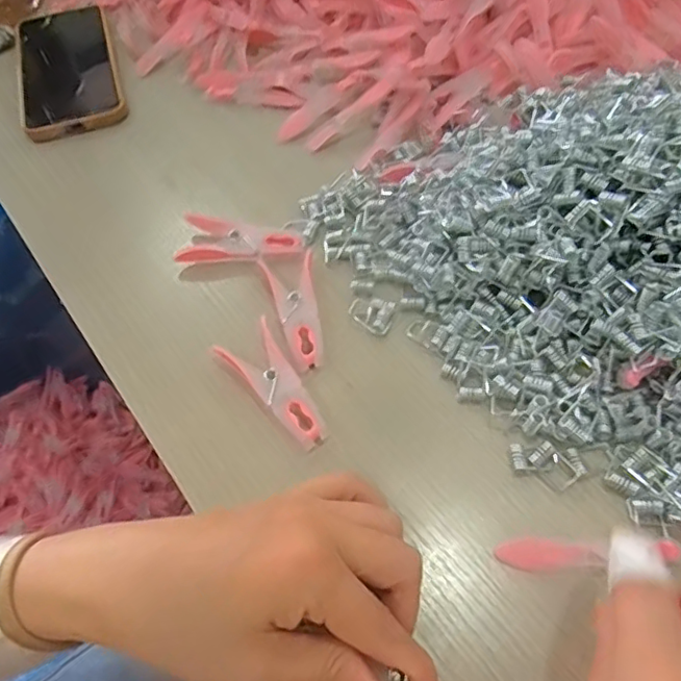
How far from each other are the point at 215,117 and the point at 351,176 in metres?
0.134

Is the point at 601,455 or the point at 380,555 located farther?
the point at 601,455

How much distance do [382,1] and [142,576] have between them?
16.66 inches

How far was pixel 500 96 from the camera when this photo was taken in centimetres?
42.8

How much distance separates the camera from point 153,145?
0.477 m

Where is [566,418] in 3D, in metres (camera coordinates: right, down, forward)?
(0.113, 0.039, 0.305)

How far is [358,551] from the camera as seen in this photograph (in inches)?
9.60

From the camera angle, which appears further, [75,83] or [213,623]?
[75,83]

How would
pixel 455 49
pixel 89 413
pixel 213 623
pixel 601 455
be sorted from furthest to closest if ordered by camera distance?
pixel 89 413, pixel 455 49, pixel 601 455, pixel 213 623

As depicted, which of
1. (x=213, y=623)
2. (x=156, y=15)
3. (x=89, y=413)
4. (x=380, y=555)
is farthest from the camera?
(x=89, y=413)

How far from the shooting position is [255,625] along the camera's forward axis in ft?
0.714

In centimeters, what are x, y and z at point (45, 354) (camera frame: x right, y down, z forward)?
(-50.2, 2.4, 104.0)

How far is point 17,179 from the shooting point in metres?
0.456

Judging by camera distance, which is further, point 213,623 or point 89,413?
point 89,413

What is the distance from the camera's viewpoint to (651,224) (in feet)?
1.052

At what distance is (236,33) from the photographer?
50.4 centimetres

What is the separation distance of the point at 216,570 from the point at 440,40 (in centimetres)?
39.1

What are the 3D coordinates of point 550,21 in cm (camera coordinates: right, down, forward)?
(15.5, -23.6, 45.3)

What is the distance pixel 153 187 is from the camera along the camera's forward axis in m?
0.487

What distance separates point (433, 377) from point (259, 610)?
6.36 inches

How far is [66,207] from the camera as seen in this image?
1.559 ft

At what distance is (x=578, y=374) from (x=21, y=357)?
3.159 ft
